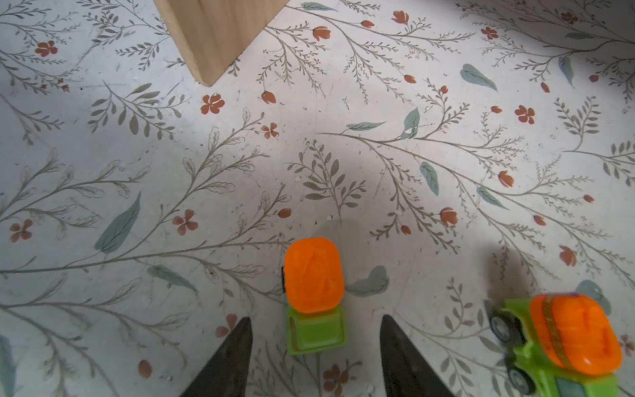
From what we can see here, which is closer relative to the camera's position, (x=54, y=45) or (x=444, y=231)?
(x=444, y=231)

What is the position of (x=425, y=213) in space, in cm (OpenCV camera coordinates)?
(6.9, 0.9, 14.7)

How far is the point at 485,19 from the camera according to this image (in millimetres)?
211

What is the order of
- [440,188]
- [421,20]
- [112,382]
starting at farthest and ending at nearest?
[421,20]
[440,188]
[112,382]

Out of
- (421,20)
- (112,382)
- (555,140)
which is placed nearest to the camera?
(112,382)

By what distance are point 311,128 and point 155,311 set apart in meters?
0.14

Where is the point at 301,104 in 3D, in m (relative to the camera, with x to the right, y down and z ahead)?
(-0.012, -0.063, 0.166)

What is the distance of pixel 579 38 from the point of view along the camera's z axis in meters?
0.21

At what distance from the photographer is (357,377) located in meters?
0.12

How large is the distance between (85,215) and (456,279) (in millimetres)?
218

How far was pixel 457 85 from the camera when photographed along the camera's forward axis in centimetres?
18.3

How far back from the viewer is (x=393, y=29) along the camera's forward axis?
0.648ft

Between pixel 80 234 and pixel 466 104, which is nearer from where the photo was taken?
pixel 80 234

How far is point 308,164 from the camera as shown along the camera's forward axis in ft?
0.50

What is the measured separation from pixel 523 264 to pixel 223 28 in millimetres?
237

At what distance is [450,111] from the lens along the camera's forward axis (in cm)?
17.4

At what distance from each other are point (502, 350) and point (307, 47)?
8.93 inches

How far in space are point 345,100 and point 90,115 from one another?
6.78 inches

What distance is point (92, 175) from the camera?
138mm

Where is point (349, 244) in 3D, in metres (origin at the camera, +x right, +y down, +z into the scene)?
(0.019, 0.026, 0.137)

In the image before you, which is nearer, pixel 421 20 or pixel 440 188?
pixel 440 188

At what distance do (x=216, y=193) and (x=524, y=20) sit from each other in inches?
11.98

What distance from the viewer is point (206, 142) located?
0.494ft
